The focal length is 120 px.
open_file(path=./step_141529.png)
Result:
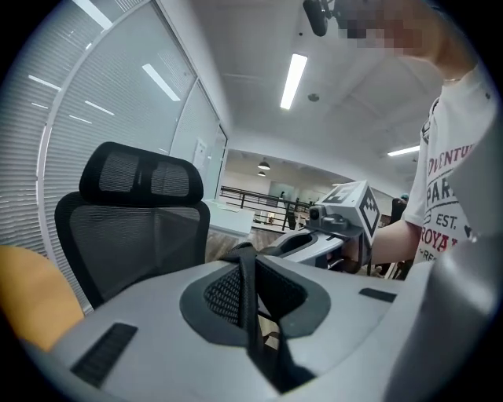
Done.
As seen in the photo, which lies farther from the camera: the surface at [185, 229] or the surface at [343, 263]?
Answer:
the surface at [185, 229]
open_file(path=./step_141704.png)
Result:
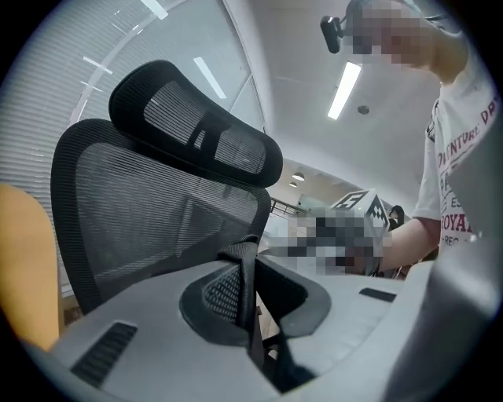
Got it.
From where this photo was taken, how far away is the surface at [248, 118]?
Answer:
around 1.54 metres
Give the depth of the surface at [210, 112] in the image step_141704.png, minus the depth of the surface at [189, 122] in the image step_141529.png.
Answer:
-1.02 metres
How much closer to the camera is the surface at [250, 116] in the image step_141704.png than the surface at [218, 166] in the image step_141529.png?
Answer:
1.37 metres
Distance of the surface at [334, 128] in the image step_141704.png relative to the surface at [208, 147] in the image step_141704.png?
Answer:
around 3.60 metres
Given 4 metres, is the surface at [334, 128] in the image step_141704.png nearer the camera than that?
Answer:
yes
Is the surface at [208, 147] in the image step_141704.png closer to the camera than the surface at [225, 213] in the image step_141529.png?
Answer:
yes
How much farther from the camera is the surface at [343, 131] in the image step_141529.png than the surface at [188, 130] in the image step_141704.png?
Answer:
2.54 metres
